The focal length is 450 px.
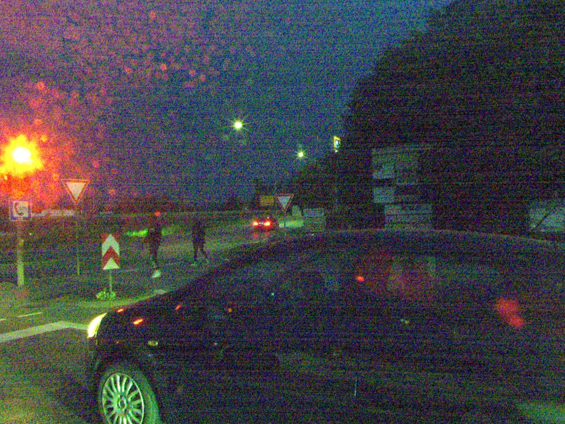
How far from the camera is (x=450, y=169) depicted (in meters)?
21.3

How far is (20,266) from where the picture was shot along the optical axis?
17.5 m

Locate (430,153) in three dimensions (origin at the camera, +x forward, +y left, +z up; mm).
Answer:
(21448, -6770, 2552)

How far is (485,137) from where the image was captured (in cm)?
2090

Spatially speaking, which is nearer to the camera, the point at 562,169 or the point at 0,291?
the point at 0,291

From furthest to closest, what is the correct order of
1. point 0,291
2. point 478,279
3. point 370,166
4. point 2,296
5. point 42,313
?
point 370,166 → point 0,291 → point 2,296 → point 42,313 → point 478,279

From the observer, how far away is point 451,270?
231 centimetres

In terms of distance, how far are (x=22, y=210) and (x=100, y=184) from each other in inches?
100

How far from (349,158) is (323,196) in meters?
29.4

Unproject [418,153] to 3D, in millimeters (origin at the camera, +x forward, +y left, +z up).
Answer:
(25218, -7337, 3013)

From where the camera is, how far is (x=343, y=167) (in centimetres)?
2643

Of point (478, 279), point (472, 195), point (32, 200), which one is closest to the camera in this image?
point (478, 279)

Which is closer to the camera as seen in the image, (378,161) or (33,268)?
(33,268)

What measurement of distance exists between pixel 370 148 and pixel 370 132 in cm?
104

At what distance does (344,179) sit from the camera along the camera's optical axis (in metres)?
29.6

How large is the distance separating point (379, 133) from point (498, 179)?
11.7 meters

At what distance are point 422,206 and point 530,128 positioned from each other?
6.23 metres

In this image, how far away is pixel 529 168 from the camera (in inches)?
783

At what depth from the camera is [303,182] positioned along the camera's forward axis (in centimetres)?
5572

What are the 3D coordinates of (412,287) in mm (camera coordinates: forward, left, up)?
(2954, -831, -466)

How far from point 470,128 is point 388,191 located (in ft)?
20.4

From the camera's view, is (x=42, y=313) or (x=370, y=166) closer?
(x=42, y=313)

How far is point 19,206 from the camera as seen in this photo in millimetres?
11381
